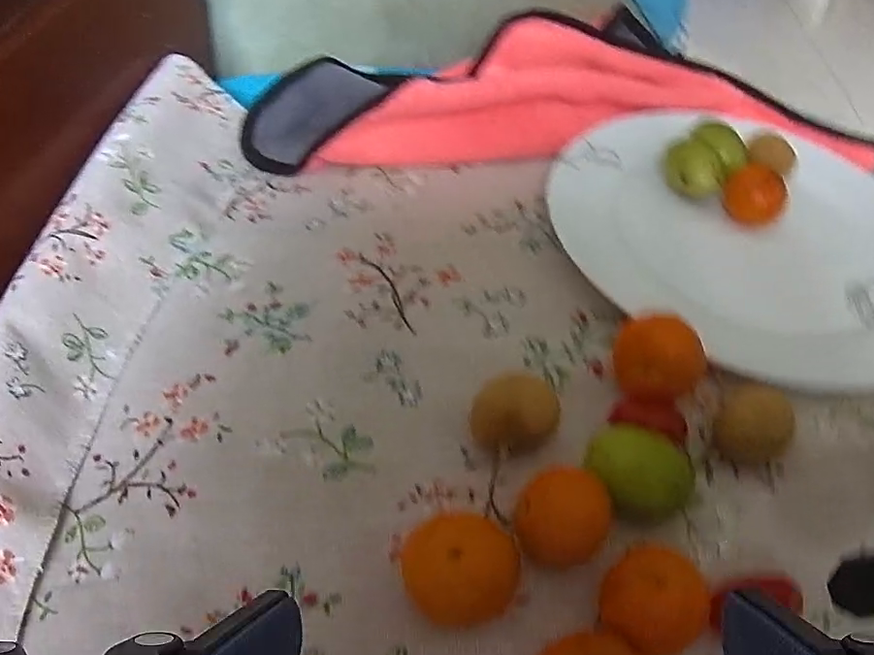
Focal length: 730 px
Q1. Which of the yellow fruit at <514, 412> or the green fruit at <649, 478> does not have the other one to its left, from the camera's view?
A1. the yellow fruit

Q2. If a tracker's offset is estimated x minus true x (rightward positive), and it put the estimate on the yellow fruit at <514, 412> when the truth was the green fruit at <649, 478>, is the offset positive or negative?
A2. negative

